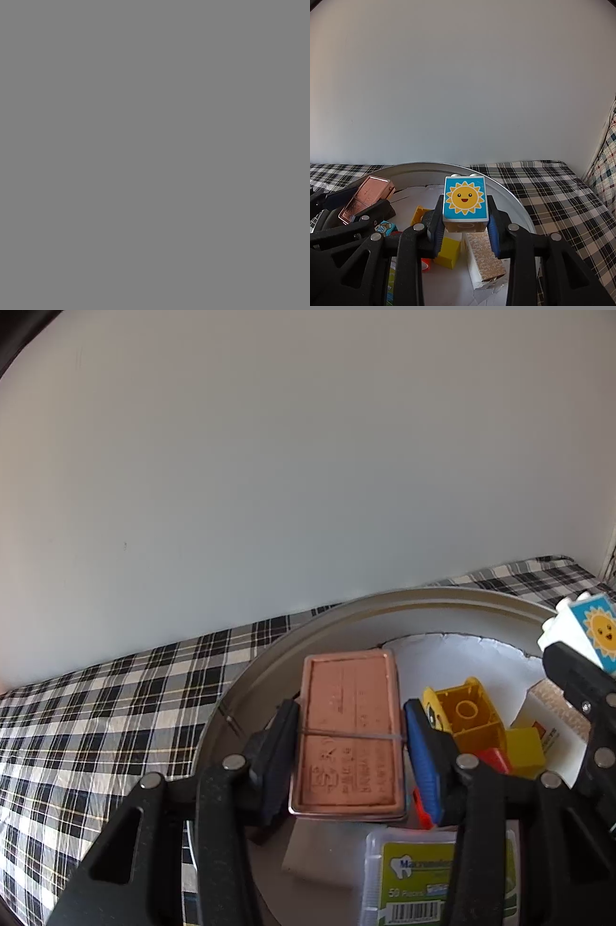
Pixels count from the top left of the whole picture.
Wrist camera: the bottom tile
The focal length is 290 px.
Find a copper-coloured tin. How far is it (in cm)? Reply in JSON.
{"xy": [349, 731], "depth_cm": 10.5}
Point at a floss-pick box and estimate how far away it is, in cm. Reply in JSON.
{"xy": [414, 874], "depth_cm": 7.9}
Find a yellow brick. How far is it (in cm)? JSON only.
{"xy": [473, 714], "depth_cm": 14.6}
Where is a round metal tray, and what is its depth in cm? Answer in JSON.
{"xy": [263, 660], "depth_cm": 17.1}
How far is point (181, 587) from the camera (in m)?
0.277
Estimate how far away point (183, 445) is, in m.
0.195
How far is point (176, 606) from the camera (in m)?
0.287
